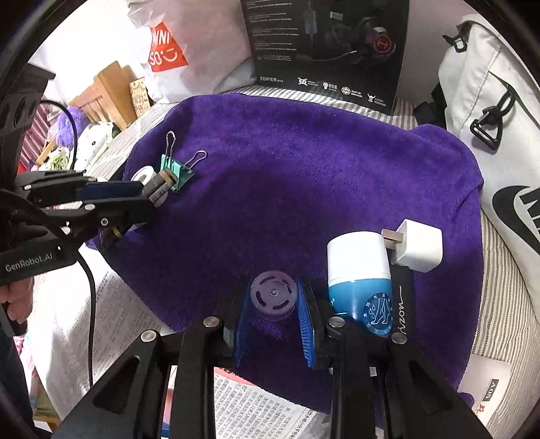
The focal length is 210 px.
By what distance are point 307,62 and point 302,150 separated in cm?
14.8

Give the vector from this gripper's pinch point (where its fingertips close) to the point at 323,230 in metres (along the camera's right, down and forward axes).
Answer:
(0.033, -0.036, 0.015)

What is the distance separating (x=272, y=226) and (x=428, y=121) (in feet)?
0.836

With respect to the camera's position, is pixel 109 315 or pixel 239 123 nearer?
pixel 109 315

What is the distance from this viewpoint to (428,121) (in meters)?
0.192

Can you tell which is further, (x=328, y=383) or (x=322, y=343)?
(x=328, y=383)

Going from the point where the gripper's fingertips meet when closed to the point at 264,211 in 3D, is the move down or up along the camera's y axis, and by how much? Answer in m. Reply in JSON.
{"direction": "up", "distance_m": 0.051}

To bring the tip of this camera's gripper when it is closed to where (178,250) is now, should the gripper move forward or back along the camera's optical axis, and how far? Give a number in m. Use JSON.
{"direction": "forward", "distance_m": 0.022}

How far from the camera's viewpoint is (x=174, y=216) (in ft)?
0.548

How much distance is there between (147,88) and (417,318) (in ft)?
1.738

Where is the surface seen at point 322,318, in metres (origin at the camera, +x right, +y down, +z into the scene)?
(0.021, 0.038, 0.081)

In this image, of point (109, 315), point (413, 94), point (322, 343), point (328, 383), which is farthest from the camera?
point (413, 94)

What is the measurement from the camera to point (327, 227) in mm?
145

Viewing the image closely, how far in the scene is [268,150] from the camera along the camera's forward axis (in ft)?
0.621

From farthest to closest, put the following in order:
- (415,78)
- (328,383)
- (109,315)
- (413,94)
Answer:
1. (413,94)
2. (415,78)
3. (109,315)
4. (328,383)

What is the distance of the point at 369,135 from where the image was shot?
0.520ft

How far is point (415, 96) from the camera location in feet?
0.721

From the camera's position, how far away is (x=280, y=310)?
0.346ft

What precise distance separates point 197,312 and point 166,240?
0.068 metres

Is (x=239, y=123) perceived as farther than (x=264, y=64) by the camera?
No

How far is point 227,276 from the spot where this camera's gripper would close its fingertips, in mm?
35

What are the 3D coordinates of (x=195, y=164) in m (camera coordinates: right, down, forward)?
(-0.081, -0.067, 0.195)

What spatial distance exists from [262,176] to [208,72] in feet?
0.713

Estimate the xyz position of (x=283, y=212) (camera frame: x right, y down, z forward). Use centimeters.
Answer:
(0.6, -1.3, 15.5)

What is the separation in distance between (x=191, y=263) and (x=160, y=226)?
0.172 ft

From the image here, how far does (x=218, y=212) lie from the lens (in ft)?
0.533

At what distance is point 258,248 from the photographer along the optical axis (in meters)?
0.144
